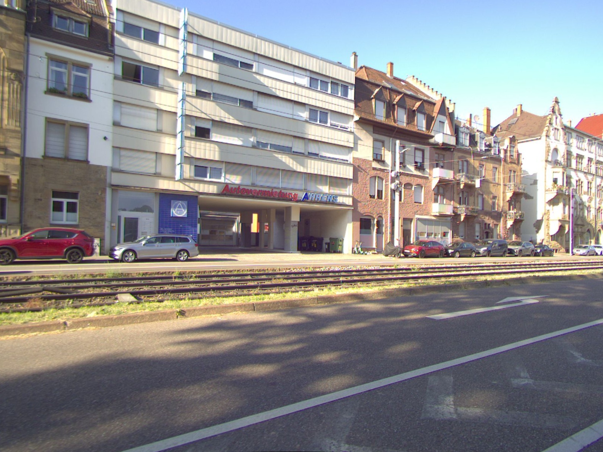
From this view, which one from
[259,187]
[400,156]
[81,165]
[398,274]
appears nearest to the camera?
[398,274]

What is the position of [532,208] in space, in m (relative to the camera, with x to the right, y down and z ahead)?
(33.10, -2.43, 53.98)

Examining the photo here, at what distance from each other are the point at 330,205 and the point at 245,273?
20.5m

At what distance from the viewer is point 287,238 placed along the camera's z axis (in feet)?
105

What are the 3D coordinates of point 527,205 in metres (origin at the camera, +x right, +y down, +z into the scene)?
(32.68, -2.87, 54.63)

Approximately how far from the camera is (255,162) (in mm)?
28283

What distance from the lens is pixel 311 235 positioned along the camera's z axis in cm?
3677

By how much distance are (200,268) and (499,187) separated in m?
44.5

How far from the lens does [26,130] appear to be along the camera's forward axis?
20339 mm

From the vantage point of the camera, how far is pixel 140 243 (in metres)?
19.5

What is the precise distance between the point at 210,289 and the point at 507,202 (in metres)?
48.5

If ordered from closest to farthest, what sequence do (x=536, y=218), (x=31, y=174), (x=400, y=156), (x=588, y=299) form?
(x=588, y=299), (x=31, y=174), (x=400, y=156), (x=536, y=218)

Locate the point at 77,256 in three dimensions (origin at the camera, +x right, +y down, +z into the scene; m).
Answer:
(-10.91, 1.43, 17.77)

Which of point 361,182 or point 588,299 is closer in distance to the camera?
point 588,299

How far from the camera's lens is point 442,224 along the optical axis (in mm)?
41098

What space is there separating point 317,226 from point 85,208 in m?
20.9

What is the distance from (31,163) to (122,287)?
1550cm

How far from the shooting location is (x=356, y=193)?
34089mm

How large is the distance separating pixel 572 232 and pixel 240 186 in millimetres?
57689

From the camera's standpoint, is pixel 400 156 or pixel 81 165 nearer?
pixel 81 165

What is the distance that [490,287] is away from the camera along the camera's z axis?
33.0 ft

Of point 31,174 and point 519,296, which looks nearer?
point 519,296

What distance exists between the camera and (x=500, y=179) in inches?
1866
